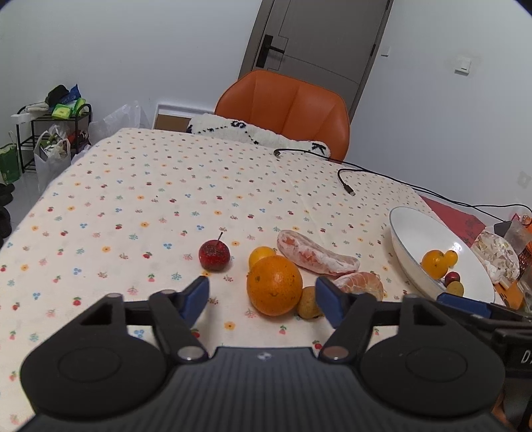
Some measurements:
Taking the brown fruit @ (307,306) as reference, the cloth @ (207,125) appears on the left side in the photo.
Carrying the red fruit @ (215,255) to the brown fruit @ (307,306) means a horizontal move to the right in the frame.
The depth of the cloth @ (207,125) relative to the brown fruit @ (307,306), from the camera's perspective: farther.
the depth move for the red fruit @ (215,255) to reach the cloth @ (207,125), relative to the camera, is farther
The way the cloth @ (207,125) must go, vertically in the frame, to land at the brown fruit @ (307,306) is down.
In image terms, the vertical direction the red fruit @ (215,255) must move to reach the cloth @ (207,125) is up.
